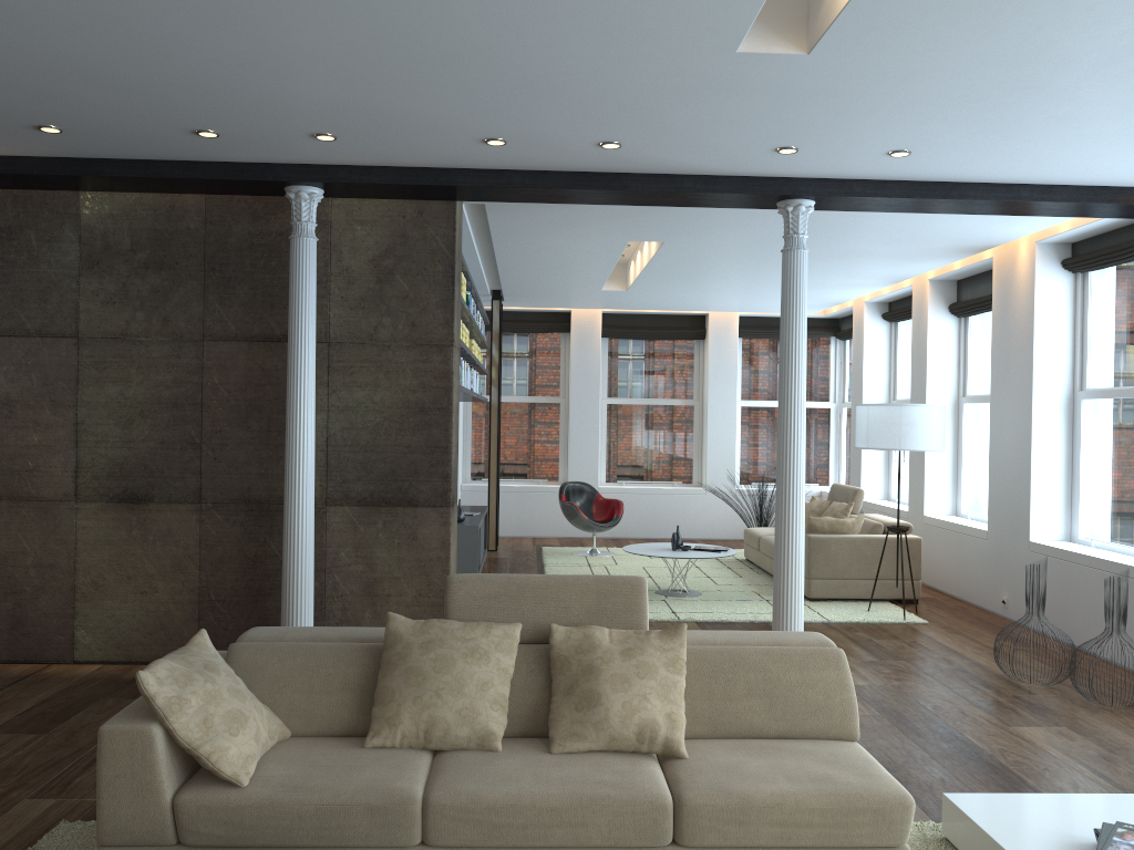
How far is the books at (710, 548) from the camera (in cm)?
881.7
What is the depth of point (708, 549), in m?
8.790
